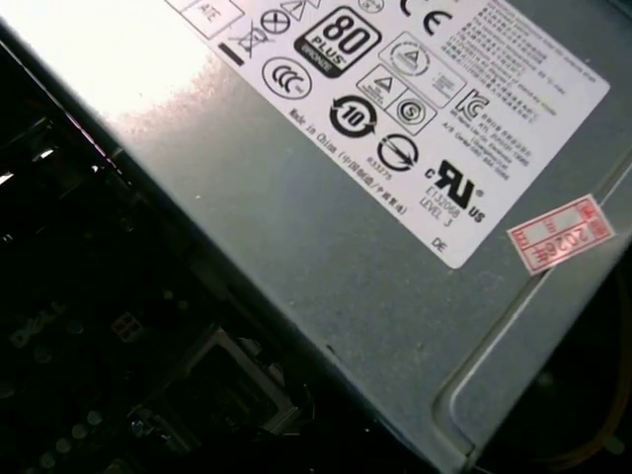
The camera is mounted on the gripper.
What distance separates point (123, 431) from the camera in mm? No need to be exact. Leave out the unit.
164

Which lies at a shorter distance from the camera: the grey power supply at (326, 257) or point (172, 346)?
grey power supply at (326, 257)

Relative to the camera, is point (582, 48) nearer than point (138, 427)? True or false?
True.

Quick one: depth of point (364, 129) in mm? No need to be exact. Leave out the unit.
56

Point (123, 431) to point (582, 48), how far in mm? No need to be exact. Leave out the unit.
195

